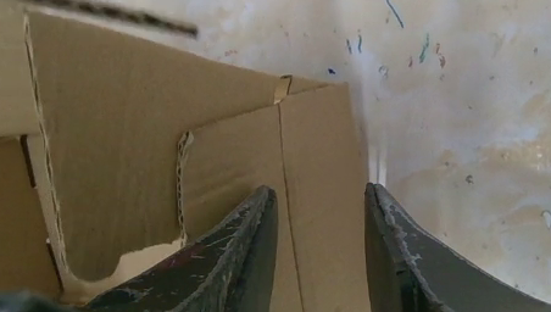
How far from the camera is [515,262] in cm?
18.3

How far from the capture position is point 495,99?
185mm

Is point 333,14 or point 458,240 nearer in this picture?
point 458,240

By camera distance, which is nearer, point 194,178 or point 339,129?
point 194,178

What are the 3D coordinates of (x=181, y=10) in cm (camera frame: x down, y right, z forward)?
(-7.9, -5.1, 28.9)

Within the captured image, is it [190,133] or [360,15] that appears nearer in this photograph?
[190,133]

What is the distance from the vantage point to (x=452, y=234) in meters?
0.197

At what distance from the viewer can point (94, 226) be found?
12.2 centimetres

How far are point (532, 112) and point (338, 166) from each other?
7.2 cm

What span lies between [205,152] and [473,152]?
4.12 inches

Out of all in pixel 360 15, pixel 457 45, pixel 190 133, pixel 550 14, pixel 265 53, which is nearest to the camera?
pixel 190 133

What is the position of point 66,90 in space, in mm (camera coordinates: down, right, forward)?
(-14, -43, 113)

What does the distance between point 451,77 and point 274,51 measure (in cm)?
8.9

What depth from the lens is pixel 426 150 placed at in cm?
20.3

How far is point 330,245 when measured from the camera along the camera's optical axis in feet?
0.625

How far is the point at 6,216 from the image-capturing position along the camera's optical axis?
0.281 meters

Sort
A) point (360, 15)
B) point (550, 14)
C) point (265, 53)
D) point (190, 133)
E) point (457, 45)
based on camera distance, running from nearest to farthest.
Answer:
1. point (190, 133)
2. point (550, 14)
3. point (457, 45)
4. point (360, 15)
5. point (265, 53)

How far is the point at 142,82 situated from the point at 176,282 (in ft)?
0.191

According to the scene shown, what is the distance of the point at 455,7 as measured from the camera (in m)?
0.193

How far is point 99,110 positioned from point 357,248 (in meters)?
0.122

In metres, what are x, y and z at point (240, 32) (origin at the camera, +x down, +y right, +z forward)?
(-0.062, -0.017, 0.263)

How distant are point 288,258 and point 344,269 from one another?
3.6 cm

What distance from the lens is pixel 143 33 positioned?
12.16 inches
